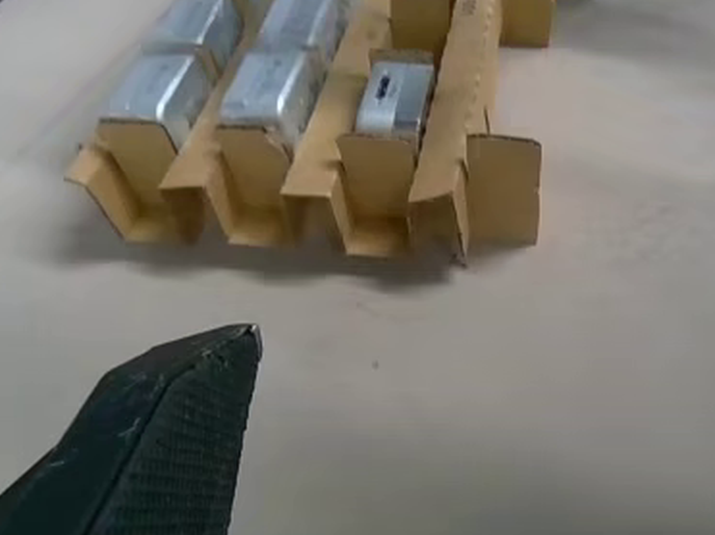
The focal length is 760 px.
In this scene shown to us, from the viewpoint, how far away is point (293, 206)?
0.270m

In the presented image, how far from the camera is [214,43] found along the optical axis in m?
0.310

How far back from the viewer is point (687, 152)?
0.289 metres

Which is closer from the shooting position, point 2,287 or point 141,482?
point 141,482

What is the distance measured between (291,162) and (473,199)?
63mm

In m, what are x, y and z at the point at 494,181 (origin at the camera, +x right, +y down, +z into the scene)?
(0.046, -0.029, 0.252)

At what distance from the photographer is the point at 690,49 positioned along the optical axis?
33.8cm

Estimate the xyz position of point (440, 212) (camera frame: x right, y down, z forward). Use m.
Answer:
(0.028, -0.018, 0.249)

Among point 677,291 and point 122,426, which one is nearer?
point 122,426

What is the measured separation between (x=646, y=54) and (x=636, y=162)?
8.0cm

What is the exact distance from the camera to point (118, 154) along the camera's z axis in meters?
0.289

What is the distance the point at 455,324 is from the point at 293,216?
71mm

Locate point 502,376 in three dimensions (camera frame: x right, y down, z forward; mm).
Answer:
(44, 34, 226)

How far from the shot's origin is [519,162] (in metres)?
0.244

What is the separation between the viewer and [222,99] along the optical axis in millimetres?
293

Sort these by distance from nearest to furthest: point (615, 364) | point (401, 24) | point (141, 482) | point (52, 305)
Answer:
point (141, 482) → point (615, 364) → point (52, 305) → point (401, 24)

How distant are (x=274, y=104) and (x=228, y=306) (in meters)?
0.070

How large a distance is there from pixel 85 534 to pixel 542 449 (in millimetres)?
168

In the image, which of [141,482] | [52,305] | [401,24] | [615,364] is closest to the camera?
[141,482]

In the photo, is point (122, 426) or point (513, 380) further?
point (513, 380)

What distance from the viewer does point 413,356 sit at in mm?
235

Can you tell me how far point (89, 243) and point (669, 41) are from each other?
0.269 m

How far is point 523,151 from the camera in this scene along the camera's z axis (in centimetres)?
24.1
